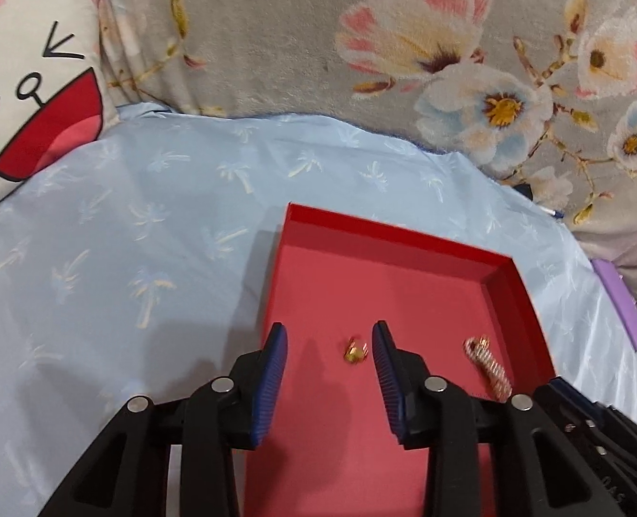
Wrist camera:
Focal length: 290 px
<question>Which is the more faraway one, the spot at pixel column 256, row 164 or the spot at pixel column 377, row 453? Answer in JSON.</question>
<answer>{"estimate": "spot at pixel column 256, row 164"}</answer>
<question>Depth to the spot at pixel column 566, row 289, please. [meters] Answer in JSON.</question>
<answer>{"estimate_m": 0.338}</answer>
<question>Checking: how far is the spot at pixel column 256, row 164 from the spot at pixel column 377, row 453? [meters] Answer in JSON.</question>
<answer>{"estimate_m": 0.306}</answer>
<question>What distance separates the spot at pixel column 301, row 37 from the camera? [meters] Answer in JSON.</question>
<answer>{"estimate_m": 0.298}</answer>
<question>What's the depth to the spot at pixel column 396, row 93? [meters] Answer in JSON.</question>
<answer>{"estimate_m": 0.356}</answer>
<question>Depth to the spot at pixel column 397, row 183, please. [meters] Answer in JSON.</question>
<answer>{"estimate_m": 0.350}</answer>
